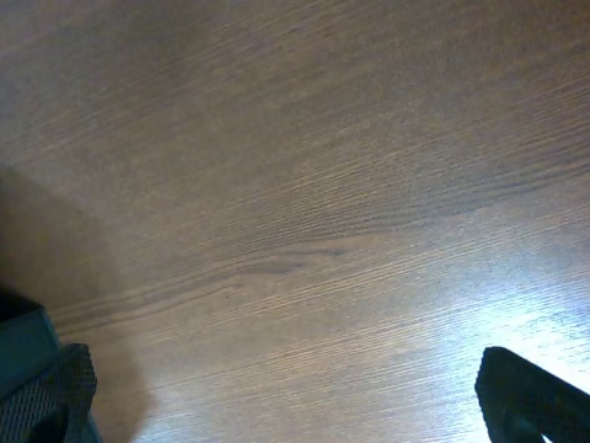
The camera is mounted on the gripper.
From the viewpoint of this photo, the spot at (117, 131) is 35.8 cm away.
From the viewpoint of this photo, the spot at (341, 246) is 34.2 cm away.
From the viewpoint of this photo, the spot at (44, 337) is 37.9 cm away.
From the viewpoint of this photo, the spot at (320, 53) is 32.7 cm away.
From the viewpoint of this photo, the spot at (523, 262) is 32.4 cm away.
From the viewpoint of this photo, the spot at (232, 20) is 33.3 cm away.
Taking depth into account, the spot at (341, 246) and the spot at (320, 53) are 16.1 cm apart.
